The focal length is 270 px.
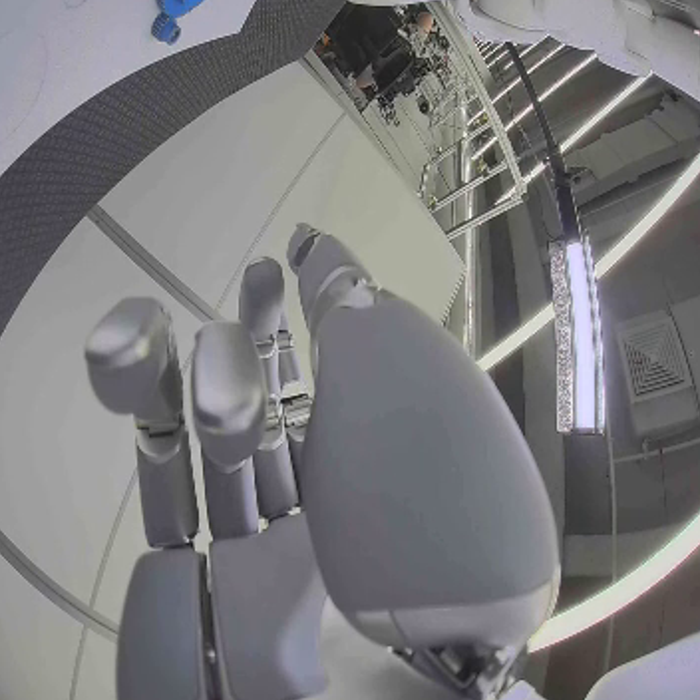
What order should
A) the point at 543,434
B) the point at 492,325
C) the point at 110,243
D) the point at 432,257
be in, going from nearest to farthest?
the point at 110,243 → the point at 432,257 → the point at 543,434 → the point at 492,325

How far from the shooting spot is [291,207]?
1052 millimetres

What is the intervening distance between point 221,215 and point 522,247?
2801mm

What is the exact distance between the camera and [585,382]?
45.1cm

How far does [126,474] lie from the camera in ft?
2.504

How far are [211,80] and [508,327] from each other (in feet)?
9.016

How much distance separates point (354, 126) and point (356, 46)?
2.419 feet

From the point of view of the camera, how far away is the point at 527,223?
2423 mm

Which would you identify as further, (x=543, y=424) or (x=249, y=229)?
(x=543, y=424)

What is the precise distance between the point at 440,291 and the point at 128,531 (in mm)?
1830

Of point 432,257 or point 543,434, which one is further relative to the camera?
point 543,434

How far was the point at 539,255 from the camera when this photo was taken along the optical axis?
2.255m

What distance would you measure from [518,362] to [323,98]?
2409 millimetres

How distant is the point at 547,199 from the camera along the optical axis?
7.415 feet

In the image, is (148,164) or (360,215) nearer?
(148,164)

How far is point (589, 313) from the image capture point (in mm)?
464

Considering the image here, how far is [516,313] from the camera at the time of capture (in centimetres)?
235.3

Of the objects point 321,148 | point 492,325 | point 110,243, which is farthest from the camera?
point 492,325

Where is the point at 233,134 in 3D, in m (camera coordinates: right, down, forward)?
(-0.463, -0.690, 0.883)

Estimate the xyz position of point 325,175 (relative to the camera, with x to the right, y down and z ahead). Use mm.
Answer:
(-109, -619, 1099)

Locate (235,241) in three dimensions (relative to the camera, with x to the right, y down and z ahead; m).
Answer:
(-0.443, -0.337, 0.958)

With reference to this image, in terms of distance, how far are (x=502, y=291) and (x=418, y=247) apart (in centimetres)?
164.7

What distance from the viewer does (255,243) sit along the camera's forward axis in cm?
99.8
